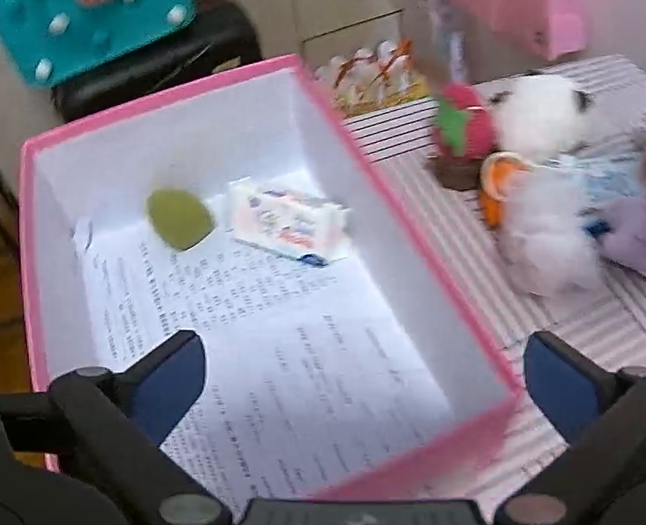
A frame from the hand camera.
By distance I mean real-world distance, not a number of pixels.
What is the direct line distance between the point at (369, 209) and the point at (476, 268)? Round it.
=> 0.10 metres.
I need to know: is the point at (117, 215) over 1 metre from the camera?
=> No.
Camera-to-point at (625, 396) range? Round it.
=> 0.09 metres.
